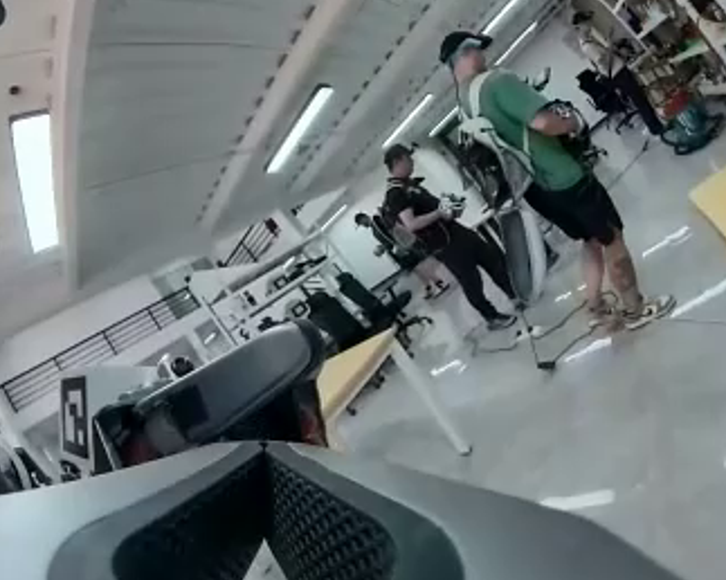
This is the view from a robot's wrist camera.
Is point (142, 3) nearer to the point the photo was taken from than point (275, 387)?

no

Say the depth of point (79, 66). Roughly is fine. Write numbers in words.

one hundred two centimetres

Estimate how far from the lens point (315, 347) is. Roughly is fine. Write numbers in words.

fifteen centimetres

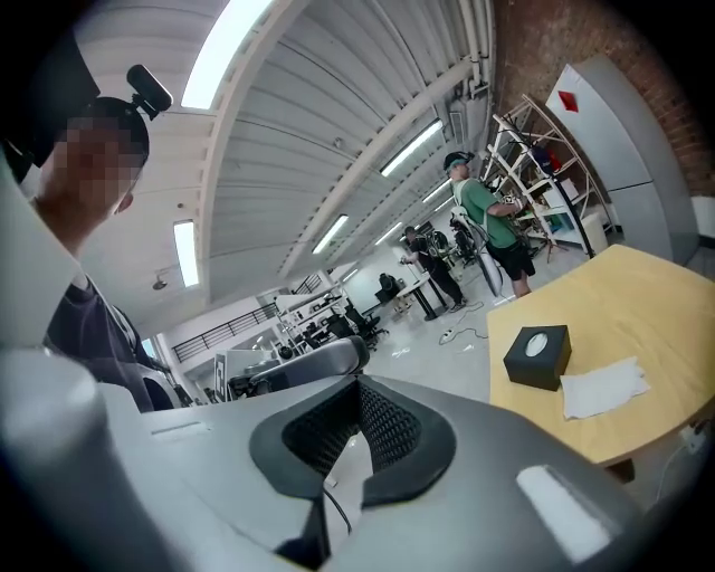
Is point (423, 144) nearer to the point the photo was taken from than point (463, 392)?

no

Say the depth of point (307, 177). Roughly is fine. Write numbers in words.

two hundred centimetres

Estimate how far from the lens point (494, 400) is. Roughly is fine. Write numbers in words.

twenty-seven centimetres

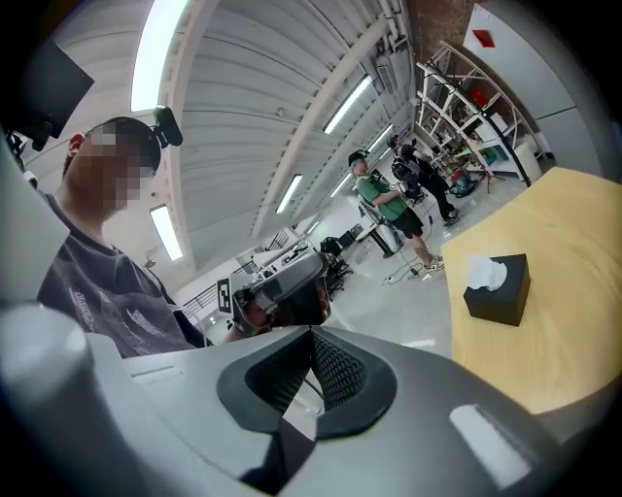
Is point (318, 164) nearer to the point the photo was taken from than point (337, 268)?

yes

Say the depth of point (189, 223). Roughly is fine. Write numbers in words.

one hundred ninety-eight centimetres

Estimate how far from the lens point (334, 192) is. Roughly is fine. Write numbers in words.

four hundred fifty-nine centimetres

